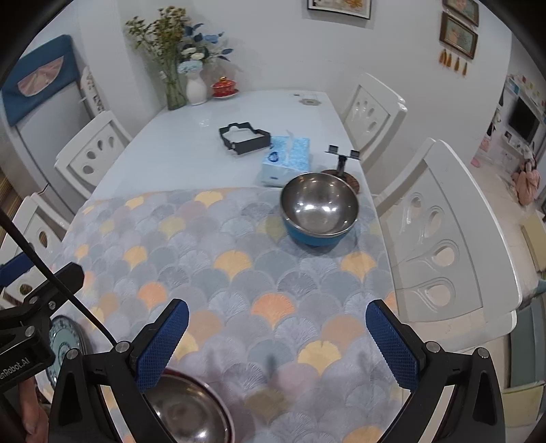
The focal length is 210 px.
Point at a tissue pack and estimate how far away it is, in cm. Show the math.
Pixel: (286, 159)
Opposite edges: (262, 160), (310, 162)
Span in pixels = sqrt((310 - 262)^2 + (162 - 160)^2) = 48 px
True span ≈ 9.2 cm
Depth = focal length * true span / span in pixels = 210 * 9.2 / 48 = 40.2 cm
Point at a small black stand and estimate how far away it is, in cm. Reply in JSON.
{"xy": [343, 159], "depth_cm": 38.2}
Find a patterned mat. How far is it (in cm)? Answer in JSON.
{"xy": [218, 258], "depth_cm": 31.9}
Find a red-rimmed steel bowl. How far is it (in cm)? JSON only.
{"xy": [191, 409], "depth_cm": 17.7}
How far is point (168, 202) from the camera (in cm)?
38.7
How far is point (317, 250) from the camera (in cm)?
31.9
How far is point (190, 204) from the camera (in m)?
0.380
